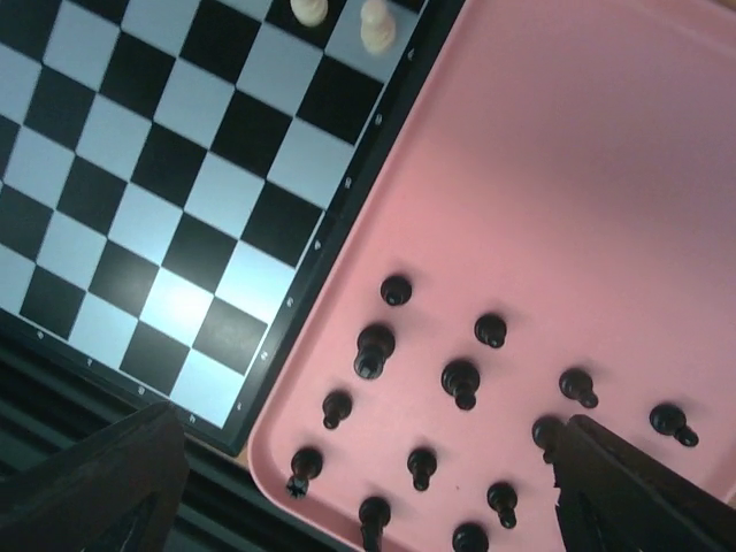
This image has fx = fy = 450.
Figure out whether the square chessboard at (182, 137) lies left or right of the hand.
left
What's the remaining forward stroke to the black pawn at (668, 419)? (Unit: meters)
0.096
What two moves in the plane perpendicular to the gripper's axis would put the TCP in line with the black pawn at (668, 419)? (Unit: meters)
right: 0.143, then down: 0.085
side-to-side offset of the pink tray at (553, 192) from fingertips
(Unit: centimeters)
right: 8.4
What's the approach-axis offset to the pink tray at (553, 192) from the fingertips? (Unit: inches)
5.5
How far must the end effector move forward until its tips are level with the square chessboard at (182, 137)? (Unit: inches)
6.0
